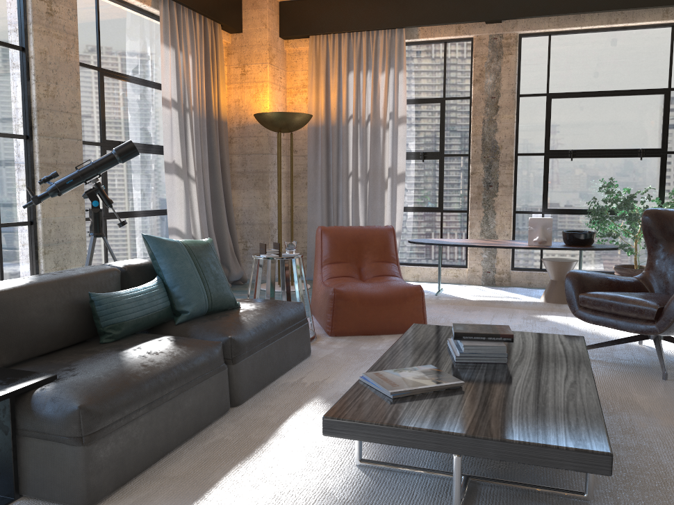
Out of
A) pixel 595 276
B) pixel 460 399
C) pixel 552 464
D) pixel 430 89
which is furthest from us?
pixel 430 89

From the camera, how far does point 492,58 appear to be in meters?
6.57

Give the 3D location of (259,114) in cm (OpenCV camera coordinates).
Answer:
(-79, -139, 624)

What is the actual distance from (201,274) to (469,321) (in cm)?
246

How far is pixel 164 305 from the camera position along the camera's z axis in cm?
313

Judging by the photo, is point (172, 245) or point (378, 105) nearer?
point (172, 245)

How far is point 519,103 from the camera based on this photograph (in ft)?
21.6

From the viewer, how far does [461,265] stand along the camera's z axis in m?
6.99

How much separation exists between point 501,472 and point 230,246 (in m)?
4.71

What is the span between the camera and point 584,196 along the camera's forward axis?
650 cm

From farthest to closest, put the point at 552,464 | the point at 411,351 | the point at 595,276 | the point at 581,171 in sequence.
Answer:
the point at 581,171 → the point at 595,276 → the point at 411,351 → the point at 552,464

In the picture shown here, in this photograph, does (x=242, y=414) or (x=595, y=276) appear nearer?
(x=242, y=414)

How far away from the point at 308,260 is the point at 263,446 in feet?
15.4

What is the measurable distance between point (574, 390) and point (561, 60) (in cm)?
502

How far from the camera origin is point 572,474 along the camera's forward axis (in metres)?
2.34

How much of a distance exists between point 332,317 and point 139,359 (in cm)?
208

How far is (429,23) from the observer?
6.57 meters

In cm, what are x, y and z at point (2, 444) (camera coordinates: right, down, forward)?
(-115, 66, 212)

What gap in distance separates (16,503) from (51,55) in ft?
11.6

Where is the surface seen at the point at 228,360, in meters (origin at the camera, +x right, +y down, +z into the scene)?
(-0.53, 0.53, 3.00)

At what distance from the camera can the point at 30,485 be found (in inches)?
83.8

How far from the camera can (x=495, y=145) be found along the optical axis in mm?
6657

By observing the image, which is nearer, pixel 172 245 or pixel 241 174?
pixel 172 245
